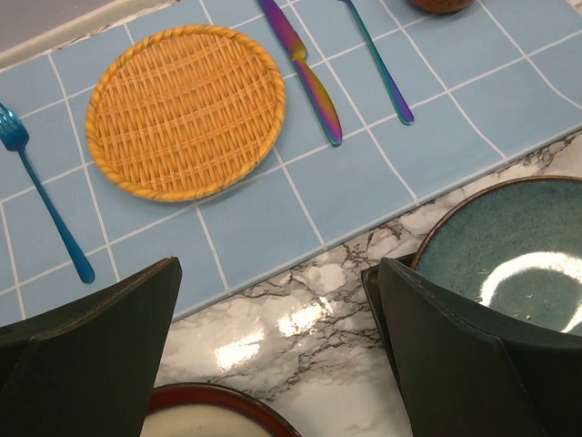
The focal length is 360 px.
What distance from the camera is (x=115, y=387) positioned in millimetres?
97

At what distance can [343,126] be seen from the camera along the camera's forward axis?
316mm

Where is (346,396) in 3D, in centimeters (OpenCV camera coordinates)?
(3.8, 12.4, 25.4)

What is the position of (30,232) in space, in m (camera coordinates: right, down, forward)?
(-0.231, 0.009, 0.310)

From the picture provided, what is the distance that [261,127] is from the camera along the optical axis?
11.94 inches

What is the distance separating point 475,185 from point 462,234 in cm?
7.1

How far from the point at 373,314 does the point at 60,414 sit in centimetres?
21.0

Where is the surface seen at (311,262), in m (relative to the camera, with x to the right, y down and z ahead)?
(0.014, 0.032, 0.285)

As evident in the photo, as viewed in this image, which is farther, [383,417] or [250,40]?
[250,40]

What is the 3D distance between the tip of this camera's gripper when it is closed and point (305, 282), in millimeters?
135

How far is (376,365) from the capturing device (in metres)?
0.258

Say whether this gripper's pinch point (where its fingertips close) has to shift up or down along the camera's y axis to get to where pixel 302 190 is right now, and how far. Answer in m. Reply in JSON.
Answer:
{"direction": "up", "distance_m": 0.046}

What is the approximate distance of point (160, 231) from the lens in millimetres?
300

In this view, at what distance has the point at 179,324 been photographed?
0.912 feet

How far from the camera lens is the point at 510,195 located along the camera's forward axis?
24.4 cm

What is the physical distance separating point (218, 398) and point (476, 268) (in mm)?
200

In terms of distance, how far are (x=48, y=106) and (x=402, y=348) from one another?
15.47 inches

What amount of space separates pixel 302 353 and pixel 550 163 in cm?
25.6

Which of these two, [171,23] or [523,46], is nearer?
[523,46]

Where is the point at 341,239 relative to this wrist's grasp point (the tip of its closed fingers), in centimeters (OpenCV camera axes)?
(4.5, -0.5, 13.4)

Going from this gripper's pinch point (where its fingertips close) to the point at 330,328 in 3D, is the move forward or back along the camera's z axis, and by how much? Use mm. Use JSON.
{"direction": "forward", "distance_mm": 119}

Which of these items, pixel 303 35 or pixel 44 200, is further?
pixel 303 35

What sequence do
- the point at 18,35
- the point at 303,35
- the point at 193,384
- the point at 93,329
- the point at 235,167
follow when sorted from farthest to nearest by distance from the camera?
the point at 18,35 → the point at 303,35 → the point at 235,167 → the point at 193,384 → the point at 93,329

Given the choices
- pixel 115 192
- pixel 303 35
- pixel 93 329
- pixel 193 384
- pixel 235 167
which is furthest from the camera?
pixel 303 35

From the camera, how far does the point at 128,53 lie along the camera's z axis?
331mm

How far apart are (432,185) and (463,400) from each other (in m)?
0.239

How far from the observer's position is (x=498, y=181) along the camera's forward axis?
29.3 centimetres
